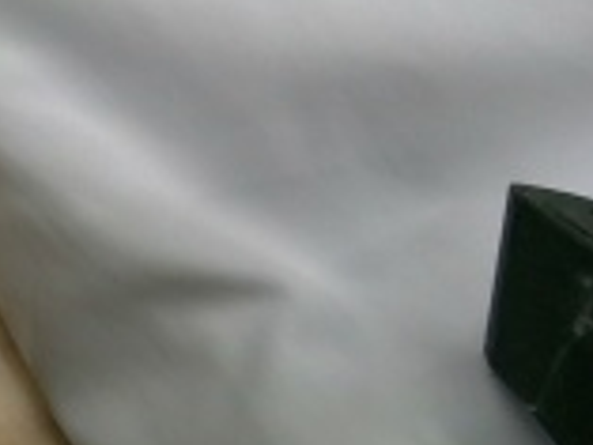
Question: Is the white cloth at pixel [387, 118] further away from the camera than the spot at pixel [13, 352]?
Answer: Yes.

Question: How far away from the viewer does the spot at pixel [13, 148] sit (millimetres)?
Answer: Roughly 112 mm.

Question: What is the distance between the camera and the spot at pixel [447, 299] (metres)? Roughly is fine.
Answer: Roughly 0.12 m.

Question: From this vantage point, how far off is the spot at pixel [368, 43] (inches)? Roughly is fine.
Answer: Roughly 6 in.

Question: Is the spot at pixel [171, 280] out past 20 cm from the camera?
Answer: No.

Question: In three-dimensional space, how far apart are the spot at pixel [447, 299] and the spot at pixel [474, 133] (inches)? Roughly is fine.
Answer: Roughly 2 in.

